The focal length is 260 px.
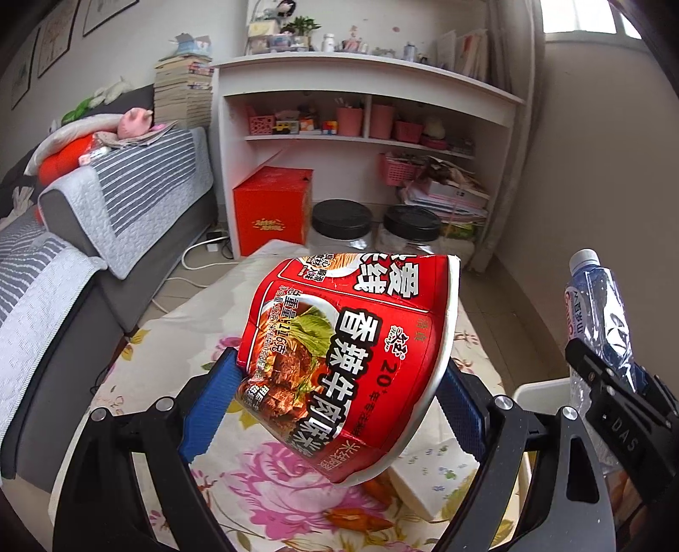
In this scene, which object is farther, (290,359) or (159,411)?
(290,359)

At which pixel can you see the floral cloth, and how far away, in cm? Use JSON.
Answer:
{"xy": [238, 480], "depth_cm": 21.4}

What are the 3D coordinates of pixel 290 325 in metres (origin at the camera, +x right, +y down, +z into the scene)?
(-0.018, 0.019, 0.106)

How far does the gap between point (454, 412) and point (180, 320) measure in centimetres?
46.4

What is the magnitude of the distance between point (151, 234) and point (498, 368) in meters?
1.145

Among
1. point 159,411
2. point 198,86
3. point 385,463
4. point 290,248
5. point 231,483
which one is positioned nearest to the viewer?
point 159,411

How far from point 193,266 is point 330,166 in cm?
75.8

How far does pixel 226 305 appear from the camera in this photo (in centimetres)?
44.7

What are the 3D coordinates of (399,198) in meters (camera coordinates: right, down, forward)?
(0.276, -0.349, 1.046)

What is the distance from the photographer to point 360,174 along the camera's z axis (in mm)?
1180

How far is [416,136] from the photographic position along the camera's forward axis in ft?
3.010

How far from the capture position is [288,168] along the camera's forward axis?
1.133 metres

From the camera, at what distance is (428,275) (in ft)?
0.340

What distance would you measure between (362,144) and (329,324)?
3.890 feet

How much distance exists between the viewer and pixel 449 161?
1000 mm

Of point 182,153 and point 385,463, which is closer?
point 385,463

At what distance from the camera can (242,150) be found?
2.915ft

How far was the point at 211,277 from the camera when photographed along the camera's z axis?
0.893 meters
